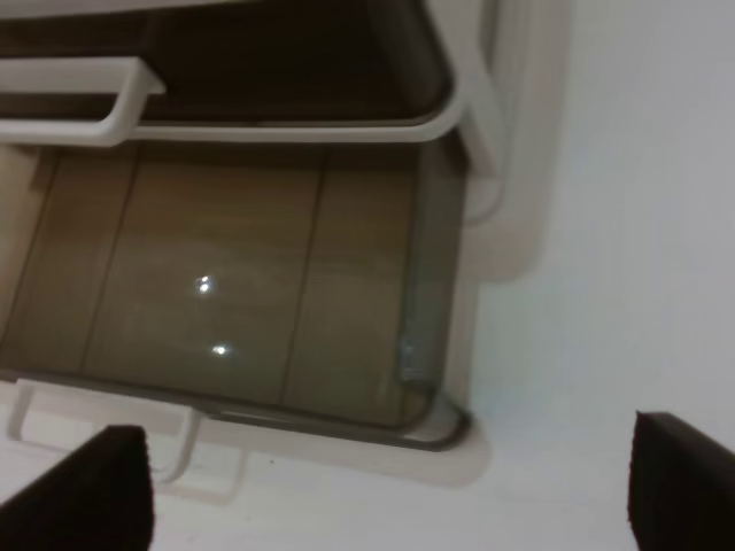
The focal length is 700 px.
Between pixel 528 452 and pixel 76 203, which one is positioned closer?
pixel 528 452

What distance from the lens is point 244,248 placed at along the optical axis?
410 mm

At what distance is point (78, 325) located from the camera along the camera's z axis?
43.0cm

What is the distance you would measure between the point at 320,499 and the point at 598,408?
0.472 ft

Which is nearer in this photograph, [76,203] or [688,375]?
[688,375]

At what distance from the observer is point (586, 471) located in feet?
1.066

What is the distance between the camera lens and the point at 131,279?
0.431m

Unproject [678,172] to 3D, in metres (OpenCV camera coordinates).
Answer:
(0.158, -0.053, 0.362)

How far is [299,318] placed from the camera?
0.386m

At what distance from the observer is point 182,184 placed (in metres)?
0.439

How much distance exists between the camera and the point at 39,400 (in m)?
0.423

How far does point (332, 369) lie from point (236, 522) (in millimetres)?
92

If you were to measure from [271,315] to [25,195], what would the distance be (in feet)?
0.680

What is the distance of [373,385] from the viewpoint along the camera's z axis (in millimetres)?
362

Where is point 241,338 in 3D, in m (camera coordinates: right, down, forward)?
(-0.072, 0.035, 0.394)

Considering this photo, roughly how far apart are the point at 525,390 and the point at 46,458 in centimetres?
27.6

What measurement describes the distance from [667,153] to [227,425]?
0.273m

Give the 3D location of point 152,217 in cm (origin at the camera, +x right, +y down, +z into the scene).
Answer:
(-13.7, -3.7, 44.0)

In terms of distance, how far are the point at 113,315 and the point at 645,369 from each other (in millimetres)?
301

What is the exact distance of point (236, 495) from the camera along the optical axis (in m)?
0.367
